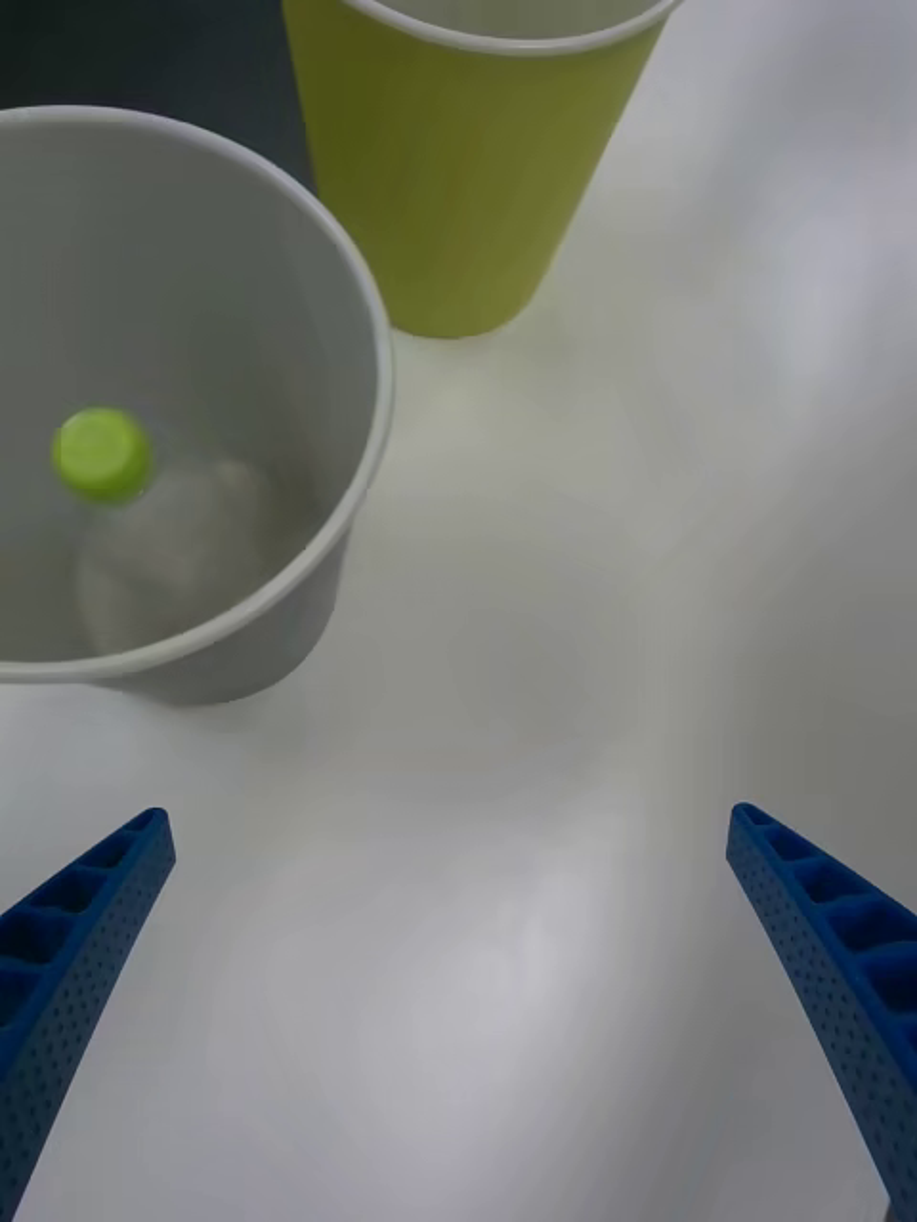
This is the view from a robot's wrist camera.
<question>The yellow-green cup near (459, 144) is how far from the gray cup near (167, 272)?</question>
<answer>Estimated: 148 mm.</answer>
